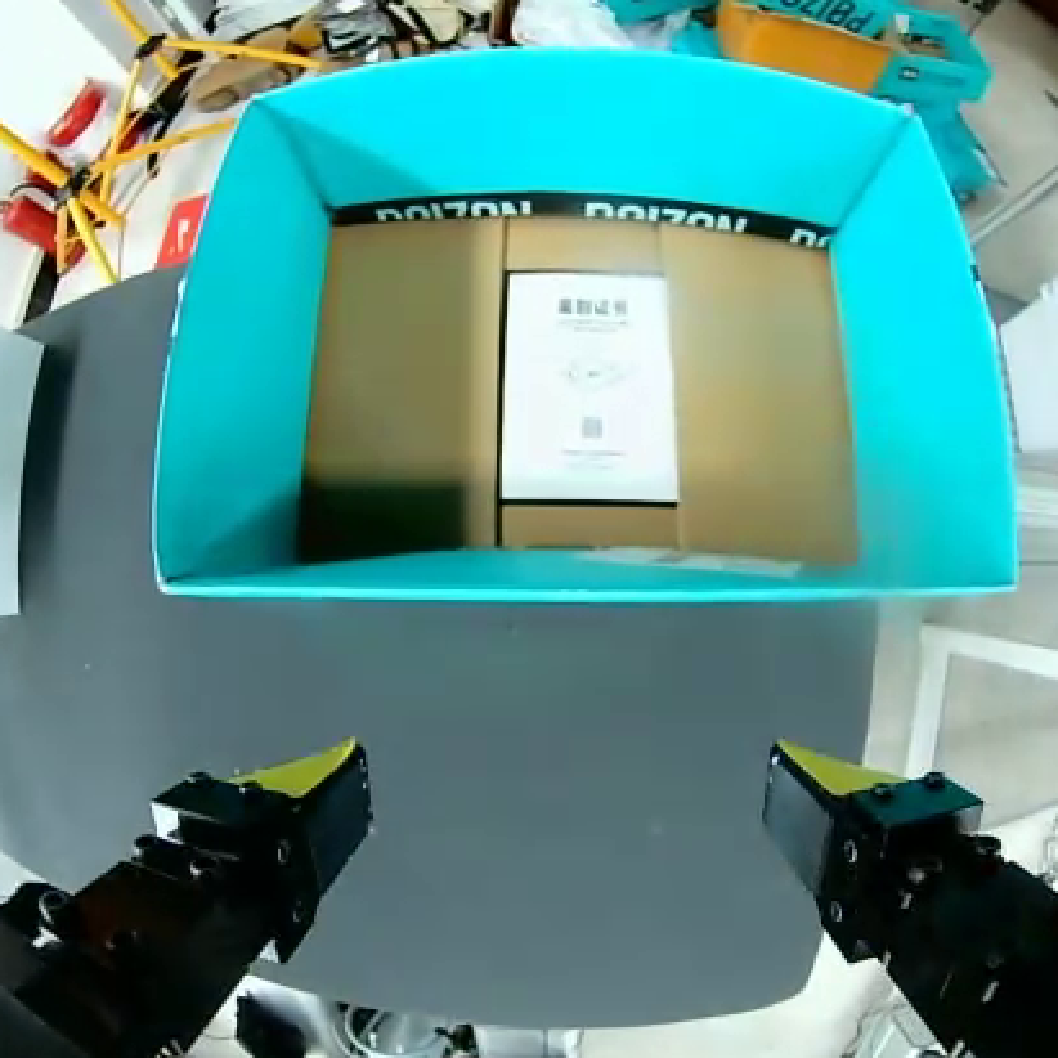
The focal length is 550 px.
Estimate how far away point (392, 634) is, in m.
0.348
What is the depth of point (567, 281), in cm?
34.6
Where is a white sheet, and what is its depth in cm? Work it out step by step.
Location: (590, 389)
Edge pixels: (503, 388), (673, 388)
Apparent size = 673 − 503 = 170 px
True size ≈ 11.3 cm
Depth = focal length × true size / apparent size = 550 × 11.3 / 170 = 36.6 cm
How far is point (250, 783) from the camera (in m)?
0.079
